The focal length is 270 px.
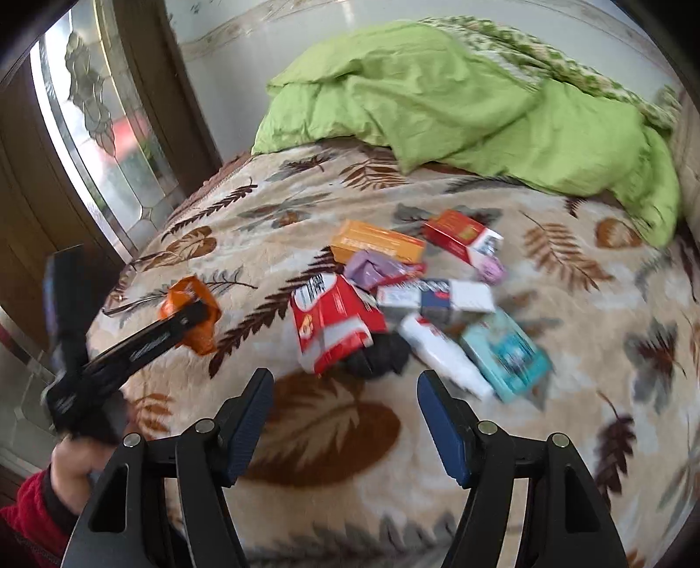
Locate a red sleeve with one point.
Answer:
(26,524)

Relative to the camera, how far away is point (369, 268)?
0.246 metres

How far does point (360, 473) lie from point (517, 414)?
0.451 ft

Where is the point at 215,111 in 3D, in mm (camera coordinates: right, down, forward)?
(-537, -788, 809)

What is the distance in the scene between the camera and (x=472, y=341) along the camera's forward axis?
0.213m

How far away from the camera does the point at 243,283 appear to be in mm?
325

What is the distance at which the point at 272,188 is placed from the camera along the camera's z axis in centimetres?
48.9

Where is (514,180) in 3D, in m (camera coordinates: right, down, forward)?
(0.324, -0.232, 0.400)

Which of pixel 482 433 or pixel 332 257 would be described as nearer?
pixel 482 433

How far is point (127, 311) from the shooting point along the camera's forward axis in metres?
0.336

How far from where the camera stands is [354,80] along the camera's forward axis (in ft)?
1.273

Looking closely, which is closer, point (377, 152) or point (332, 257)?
point (332, 257)

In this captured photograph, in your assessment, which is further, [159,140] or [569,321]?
[159,140]

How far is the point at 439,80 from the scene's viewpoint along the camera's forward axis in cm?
34.1

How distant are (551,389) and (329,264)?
28.0cm

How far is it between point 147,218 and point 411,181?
2.886ft

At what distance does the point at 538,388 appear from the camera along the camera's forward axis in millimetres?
185

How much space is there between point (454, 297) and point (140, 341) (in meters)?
0.251
